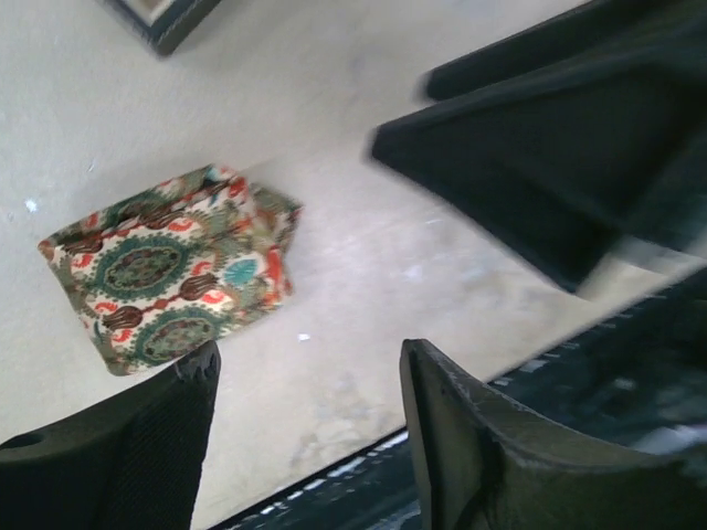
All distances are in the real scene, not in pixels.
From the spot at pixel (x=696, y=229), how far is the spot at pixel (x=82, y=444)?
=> 14.5 cm.
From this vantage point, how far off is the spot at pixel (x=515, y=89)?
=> 12.2 cm.
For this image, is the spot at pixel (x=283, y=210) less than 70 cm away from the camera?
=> Yep.
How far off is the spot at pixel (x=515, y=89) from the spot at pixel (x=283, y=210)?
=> 17.3 cm.
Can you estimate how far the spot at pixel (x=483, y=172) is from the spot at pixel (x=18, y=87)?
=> 22.4 cm.
